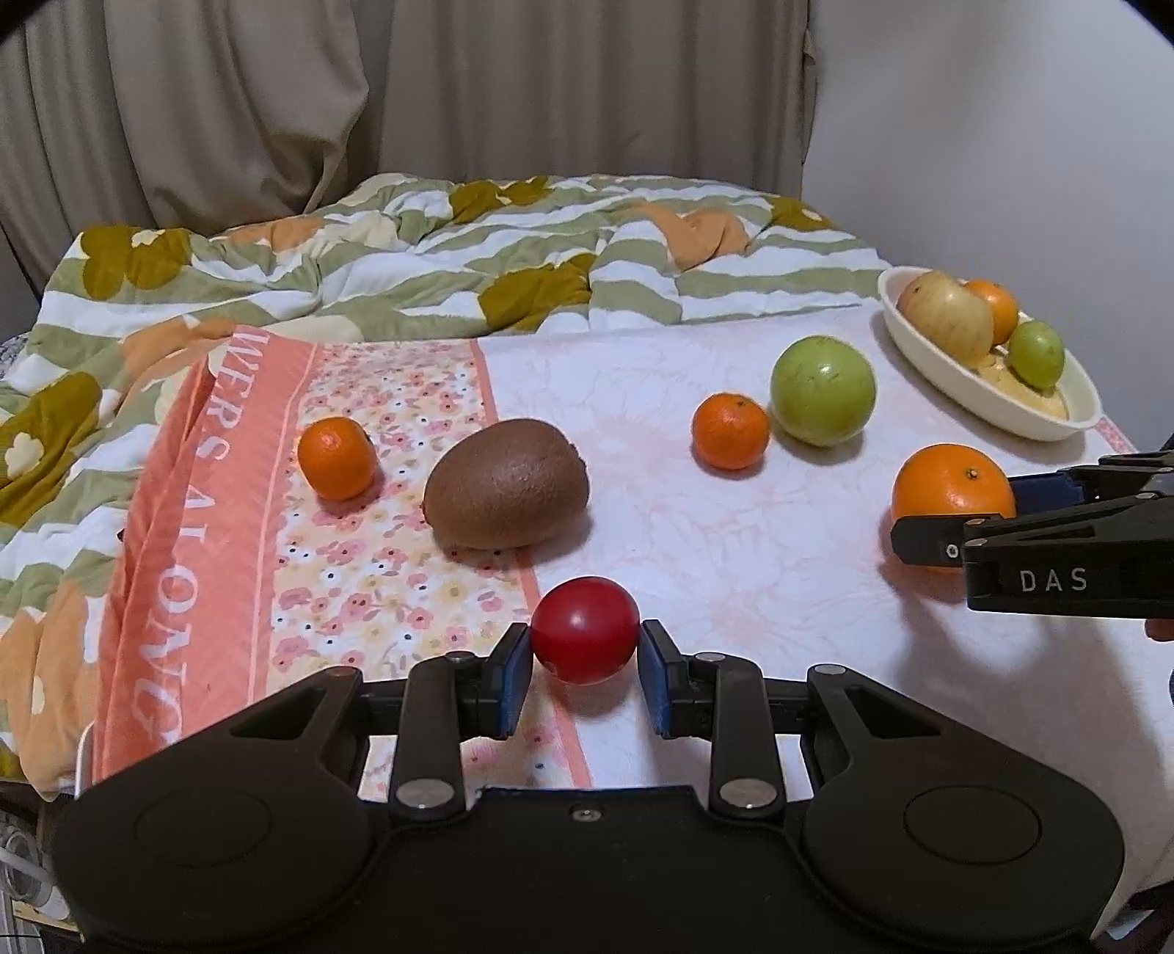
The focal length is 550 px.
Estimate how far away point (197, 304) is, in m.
0.651
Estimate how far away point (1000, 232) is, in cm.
70.1
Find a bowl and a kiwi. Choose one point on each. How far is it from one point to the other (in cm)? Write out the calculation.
Bowl: at (943, 372), depth: about 27.6 cm
Kiwi: at (511, 485), depth: about 19.5 cm
Difference across the image: about 25.6 cm
Depth difference = 27.6 - 19.5 = 8.1 cm
Distance = sqrt(difference across the image^2 + depth difference^2) = sqrt(25.6^2 + 8.1^2) = 26.9 cm
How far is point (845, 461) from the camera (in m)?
0.255
